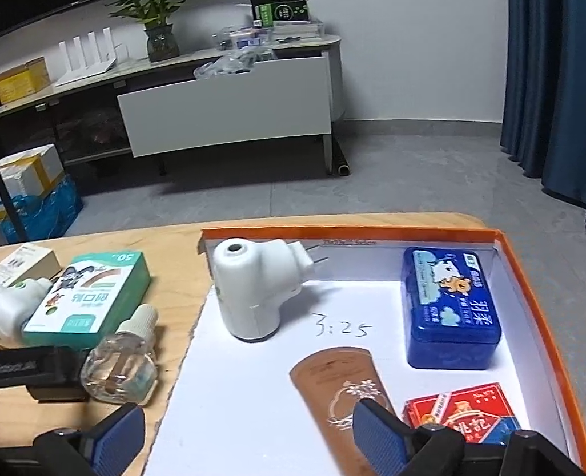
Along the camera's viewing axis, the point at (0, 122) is 4.0 ft out.
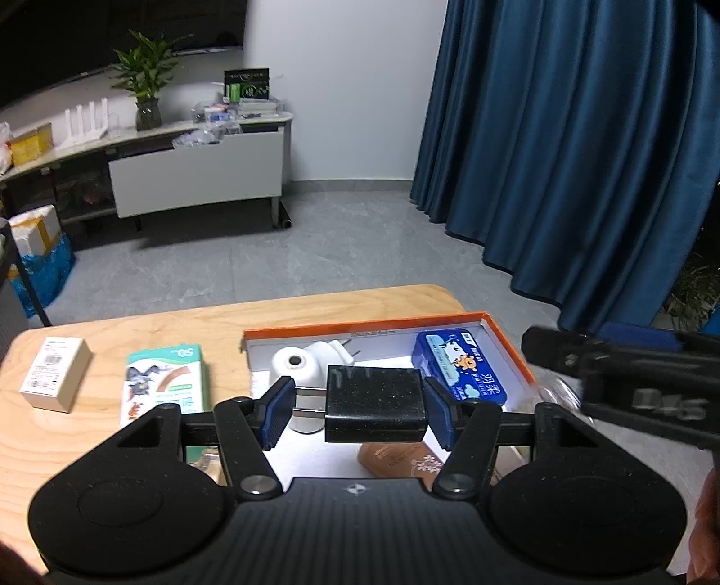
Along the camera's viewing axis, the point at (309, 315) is 1.2 ft out.
